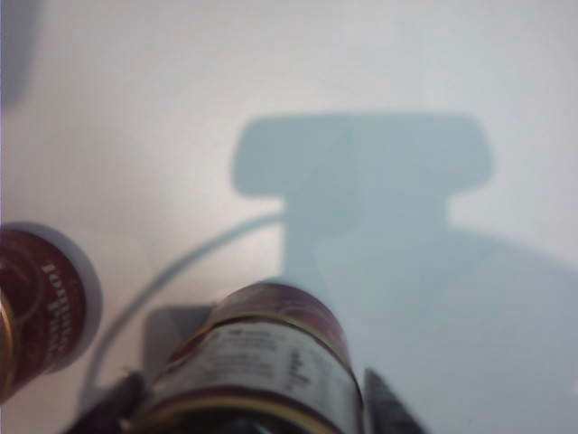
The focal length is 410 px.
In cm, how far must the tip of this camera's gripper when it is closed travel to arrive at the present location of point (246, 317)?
1.4

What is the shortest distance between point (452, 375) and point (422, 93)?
95 mm

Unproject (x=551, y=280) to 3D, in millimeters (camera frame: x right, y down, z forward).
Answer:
(85, 22, 137)

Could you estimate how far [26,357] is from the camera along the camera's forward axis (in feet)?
0.373

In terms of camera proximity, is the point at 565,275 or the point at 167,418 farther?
the point at 565,275

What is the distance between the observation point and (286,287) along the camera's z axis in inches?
5.39

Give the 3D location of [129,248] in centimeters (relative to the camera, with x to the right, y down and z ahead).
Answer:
(-5.7, 1.1, 14.2)

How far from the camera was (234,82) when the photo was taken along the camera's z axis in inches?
5.32

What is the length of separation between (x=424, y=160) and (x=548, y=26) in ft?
0.184

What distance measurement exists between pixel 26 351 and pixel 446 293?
5.04 inches

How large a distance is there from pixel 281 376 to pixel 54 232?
0.107 metres

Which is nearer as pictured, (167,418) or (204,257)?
(167,418)

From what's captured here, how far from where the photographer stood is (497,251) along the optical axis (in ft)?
0.448

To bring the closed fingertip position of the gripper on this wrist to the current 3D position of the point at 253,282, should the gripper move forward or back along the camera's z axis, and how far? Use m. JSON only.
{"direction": "forward", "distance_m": 0.046}

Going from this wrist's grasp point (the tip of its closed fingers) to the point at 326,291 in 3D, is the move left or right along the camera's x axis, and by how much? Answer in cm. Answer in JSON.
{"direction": "right", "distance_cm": 2.0}

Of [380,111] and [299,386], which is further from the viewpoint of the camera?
[380,111]

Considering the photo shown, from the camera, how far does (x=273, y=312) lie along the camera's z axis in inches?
4.22

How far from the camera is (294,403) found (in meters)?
0.071

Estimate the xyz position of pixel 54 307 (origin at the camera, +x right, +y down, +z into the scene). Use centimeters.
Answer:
(-7.3, 2.8, 12.5)

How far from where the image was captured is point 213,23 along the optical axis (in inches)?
5.26

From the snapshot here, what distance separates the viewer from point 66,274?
0.136 meters

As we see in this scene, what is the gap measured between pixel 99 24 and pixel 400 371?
0.504ft

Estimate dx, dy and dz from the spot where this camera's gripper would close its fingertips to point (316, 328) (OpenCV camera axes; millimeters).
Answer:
(15, -7, 14)

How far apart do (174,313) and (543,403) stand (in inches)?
5.14

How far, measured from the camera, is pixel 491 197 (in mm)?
135
